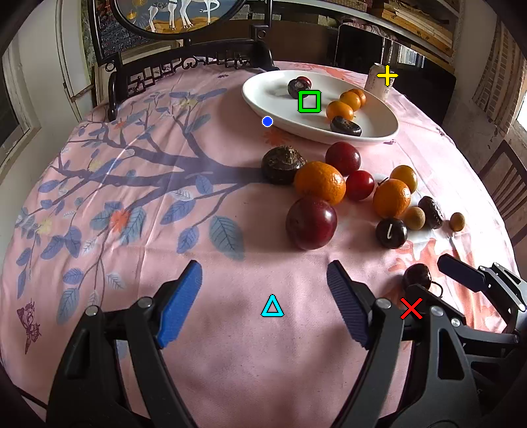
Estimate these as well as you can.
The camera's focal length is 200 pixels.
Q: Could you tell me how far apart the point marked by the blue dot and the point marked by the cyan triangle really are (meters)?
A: 0.223 m
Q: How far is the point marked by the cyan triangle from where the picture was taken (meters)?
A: 0.131 m
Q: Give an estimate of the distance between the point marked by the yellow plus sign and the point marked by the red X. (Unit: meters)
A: 0.469 m
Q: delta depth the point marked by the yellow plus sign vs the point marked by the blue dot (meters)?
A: 0.069 m
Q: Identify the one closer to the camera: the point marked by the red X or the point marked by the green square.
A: the point marked by the red X
